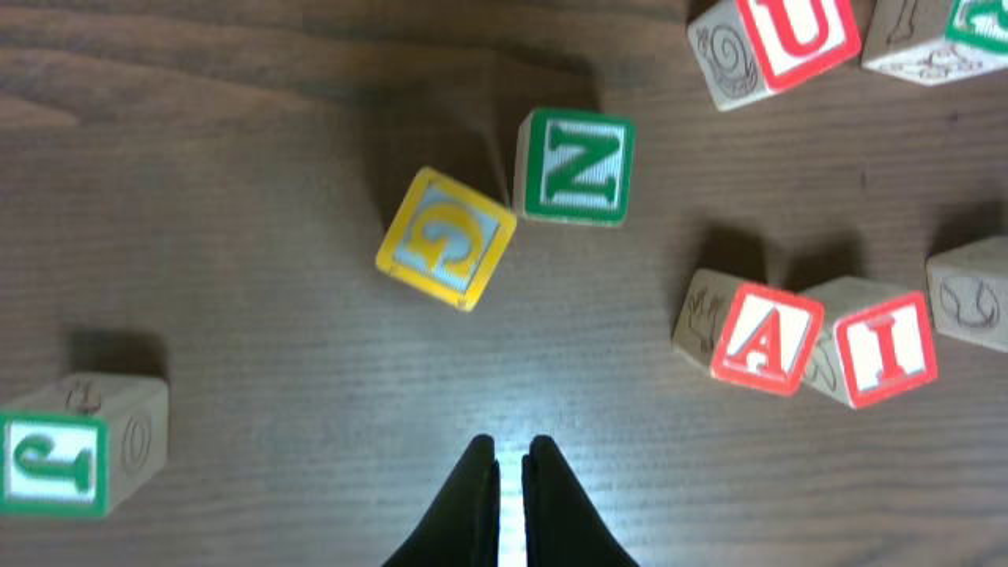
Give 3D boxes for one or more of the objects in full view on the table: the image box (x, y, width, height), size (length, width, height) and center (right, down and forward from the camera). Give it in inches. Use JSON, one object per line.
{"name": "wooden letter block", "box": [673, 269, 151, 128], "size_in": [1.3, 1.2, 1.2], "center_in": [3.0, 0.6, 6.6]}

